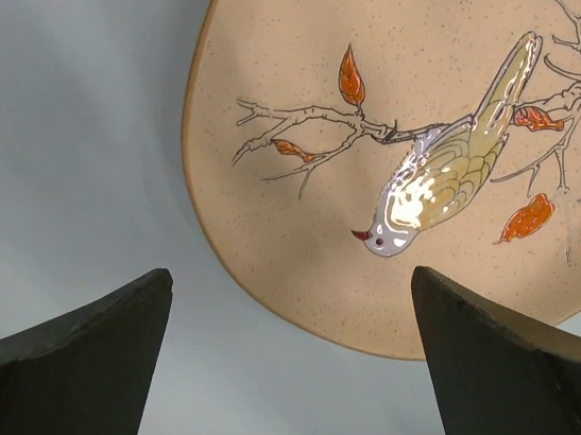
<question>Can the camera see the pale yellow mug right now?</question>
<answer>no</answer>
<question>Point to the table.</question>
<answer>(68, 163)</answer>
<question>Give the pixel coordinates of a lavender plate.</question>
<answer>I don't see a lavender plate.</answer>
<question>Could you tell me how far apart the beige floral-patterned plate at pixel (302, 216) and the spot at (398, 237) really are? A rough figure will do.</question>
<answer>They're about 0.04 metres apart.</answer>
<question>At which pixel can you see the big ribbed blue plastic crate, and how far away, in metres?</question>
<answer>I don't see any big ribbed blue plastic crate in this image.</answer>
